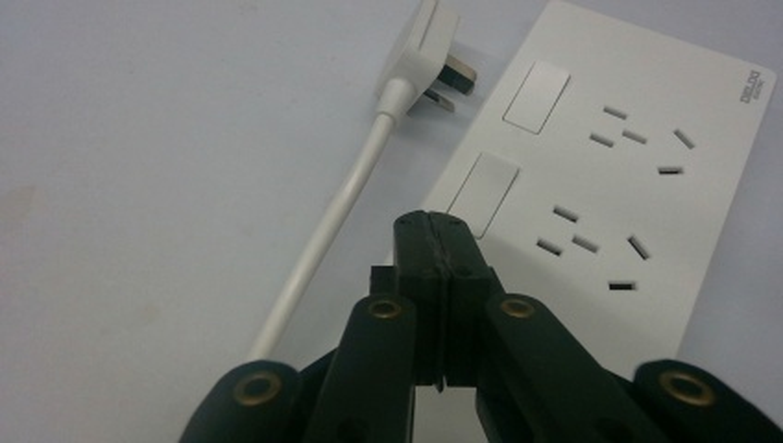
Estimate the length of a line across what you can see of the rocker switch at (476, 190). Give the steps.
Real size: about 1.5 cm
Edges: (462, 182), (500, 204)
Size in the image = sqrt((500 - 462)^2 + (204 - 182)^2) = 44 px
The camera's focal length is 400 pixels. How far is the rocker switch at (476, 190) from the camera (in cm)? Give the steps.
Distance from the camera = focal length * real size / size in the image = 400 * 1.5 / 44 = 13.6 cm
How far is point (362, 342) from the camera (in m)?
0.063
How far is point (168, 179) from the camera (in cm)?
17.6
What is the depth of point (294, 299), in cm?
13.1
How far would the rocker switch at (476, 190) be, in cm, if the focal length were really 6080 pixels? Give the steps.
Distance from the camera = focal length * real size / size in the image = 6080 * 1.5 / 44 = 207.3 cm
